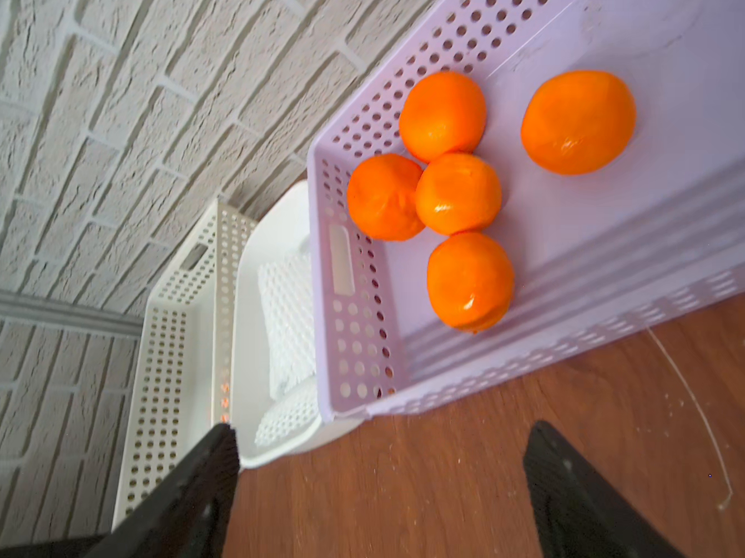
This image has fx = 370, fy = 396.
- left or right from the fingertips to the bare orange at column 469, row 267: Right.
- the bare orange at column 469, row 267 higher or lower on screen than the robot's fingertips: Higher.
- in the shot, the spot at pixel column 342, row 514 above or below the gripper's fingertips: Below.
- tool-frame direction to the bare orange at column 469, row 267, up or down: Down.
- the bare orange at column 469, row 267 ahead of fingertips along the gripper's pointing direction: 5.7 in.
